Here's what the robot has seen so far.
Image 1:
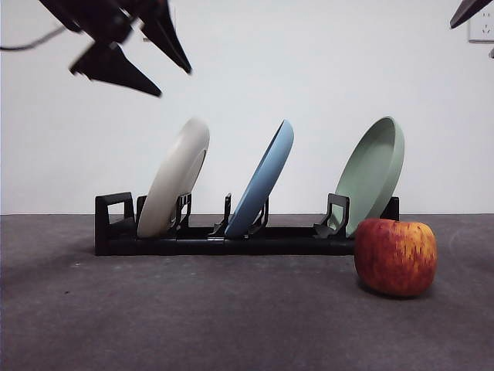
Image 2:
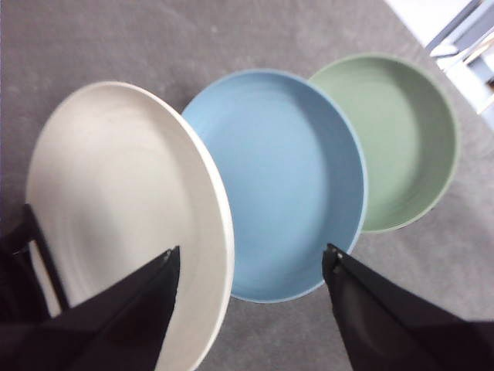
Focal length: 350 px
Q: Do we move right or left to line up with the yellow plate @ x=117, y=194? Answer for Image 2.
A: left
